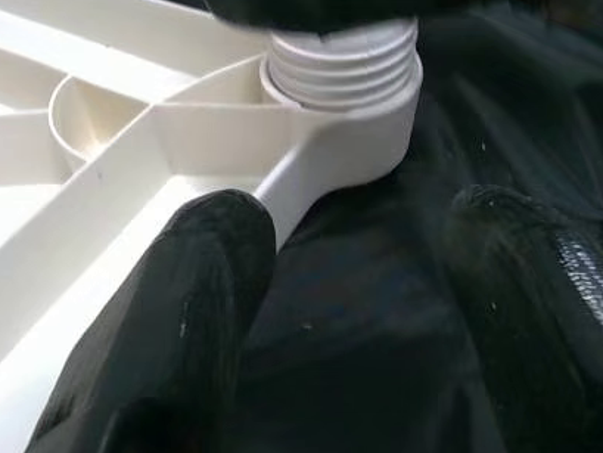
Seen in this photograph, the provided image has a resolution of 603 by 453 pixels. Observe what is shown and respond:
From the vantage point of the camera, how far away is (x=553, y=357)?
65mm

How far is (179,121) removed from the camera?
0.196 metres

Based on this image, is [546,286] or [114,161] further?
[114,161]

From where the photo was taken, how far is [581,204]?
22.6 centimetres

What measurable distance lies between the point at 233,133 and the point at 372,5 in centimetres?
8.0

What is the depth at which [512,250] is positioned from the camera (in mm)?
76

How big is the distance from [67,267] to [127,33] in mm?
116

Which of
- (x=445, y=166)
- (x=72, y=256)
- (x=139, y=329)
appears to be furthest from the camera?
(x=445, y=166)

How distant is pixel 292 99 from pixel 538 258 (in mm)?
135

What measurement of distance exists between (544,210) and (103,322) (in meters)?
0.058

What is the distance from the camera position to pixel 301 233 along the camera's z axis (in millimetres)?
218

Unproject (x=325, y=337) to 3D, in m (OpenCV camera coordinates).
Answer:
(0.008, 0.034, 0.192)

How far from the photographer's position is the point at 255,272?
9.5 centimetres

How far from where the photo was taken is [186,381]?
0.062 meters

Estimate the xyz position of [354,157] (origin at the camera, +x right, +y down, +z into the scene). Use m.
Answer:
(0.019, -0.024, 0.207)

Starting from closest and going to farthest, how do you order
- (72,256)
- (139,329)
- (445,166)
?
1. (139,329)
2. (72,256)
3. (445,166)

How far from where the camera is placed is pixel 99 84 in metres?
0.219

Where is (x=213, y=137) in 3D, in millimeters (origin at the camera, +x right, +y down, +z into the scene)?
(-29, -30, 200)

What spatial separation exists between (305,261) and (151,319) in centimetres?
14.5

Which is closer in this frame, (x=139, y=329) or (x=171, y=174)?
(x=139, y=329)

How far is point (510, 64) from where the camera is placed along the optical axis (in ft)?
0.862

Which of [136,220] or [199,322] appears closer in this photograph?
[199,322]
